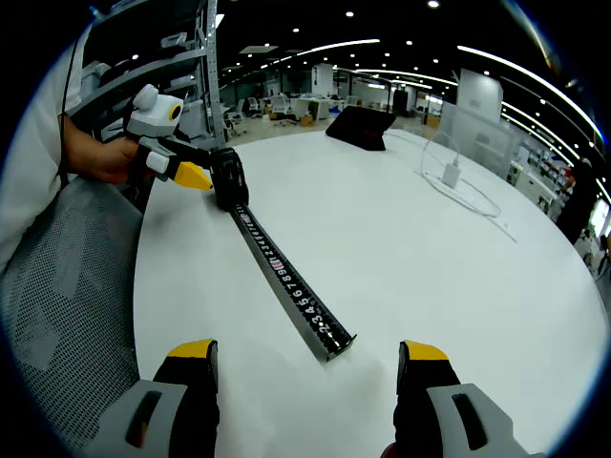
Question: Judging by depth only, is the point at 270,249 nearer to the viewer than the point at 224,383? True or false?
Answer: False

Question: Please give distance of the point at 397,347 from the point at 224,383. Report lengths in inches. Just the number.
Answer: 5.7

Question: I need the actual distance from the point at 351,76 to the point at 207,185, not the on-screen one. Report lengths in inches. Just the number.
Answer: 244.1

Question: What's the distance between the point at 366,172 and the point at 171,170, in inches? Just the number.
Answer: 13.9

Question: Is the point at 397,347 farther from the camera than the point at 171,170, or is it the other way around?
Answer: point at 171,170

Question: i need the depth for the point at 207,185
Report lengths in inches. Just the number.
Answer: 7.6

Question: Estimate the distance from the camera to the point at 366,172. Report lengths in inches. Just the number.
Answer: 15.4

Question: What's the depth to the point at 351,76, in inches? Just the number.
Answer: 163.0

